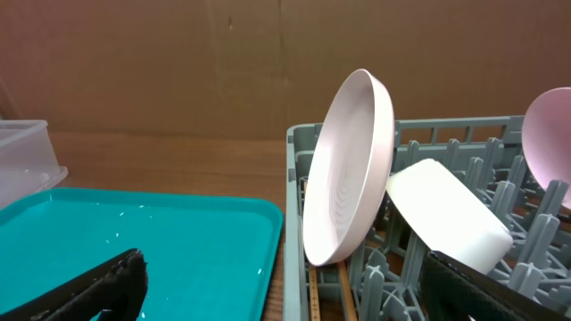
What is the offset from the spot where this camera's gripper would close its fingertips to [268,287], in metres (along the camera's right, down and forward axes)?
(-0.015, 0.094, 0.194)

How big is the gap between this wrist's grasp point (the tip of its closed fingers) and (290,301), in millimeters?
86

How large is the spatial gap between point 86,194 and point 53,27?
1.482ft

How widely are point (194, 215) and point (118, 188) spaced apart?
177mm

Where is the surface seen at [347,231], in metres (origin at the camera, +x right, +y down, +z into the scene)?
(0.043, 0.048, 0.194)

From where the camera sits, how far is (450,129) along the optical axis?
44.0cm

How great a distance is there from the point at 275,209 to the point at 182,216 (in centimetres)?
13.2

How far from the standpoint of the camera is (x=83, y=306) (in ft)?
0.217

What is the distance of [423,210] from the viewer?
239 mm

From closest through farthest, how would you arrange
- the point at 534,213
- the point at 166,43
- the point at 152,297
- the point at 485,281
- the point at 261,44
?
1. the point at 485,281
2. the point at 152,297
3. the point at 534,213
4. the point at 261,44
5. the point at 166,43

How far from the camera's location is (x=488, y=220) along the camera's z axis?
0.218 metres

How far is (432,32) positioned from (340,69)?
16.3 centimetres

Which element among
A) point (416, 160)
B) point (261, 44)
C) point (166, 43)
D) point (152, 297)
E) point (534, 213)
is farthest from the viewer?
point (166, 43)

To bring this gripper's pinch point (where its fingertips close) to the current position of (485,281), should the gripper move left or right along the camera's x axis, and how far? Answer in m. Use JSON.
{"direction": "right", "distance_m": 0.050}

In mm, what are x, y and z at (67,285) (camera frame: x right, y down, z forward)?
(-51, 30, 67)

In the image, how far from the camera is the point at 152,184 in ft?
1.618

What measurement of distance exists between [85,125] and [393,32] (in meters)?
0.766

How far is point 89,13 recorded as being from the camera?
1.993ft

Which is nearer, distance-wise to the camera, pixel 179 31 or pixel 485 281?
pixel 485 281

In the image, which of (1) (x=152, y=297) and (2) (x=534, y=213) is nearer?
(1) (x=152, y=297)

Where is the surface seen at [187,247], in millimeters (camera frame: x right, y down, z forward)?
(-116, 107, 350)

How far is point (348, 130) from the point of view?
0.322 meters

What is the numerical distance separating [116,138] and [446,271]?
77.1cm

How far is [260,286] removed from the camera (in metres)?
0.295

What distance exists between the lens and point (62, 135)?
740mm

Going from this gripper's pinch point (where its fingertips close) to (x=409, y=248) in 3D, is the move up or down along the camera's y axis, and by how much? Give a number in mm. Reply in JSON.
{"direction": "down", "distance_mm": 44}

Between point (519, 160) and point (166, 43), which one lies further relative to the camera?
point (166, 43)
